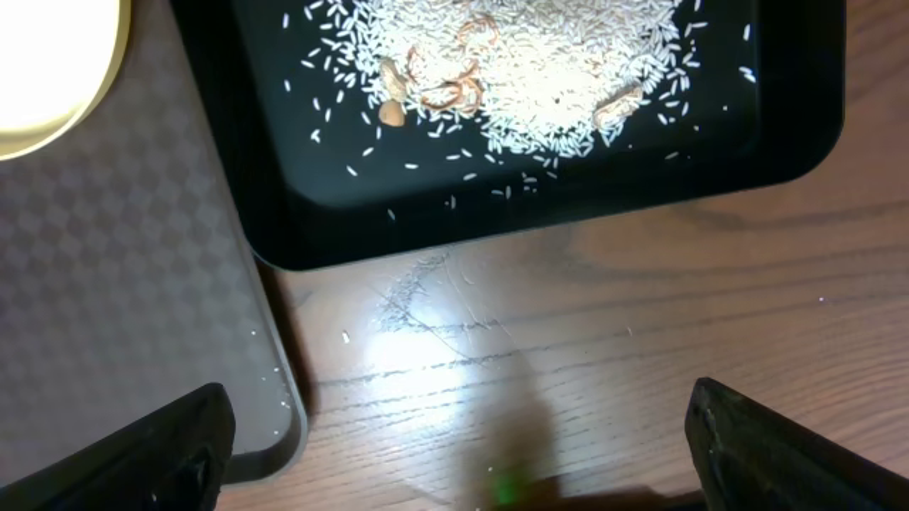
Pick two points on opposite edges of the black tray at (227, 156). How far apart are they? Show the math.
Real span ≈ 28.4 cm
Opposite edges: (213, 135), (838, 135)
Span in pixels = 838 − 213 = 625 px
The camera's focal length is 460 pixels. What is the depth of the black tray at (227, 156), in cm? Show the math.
Depth = focal length × real span / span in pixels = 460 × 28.4 / 625 = 20.9 cm
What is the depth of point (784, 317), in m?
0.263
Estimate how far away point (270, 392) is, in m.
0.289
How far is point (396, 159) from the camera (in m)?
0.246
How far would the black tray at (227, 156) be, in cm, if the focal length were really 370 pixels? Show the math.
Depth = focal length × real span / span in pixels = 370 × 28.4 / 625 = 16.8 cm
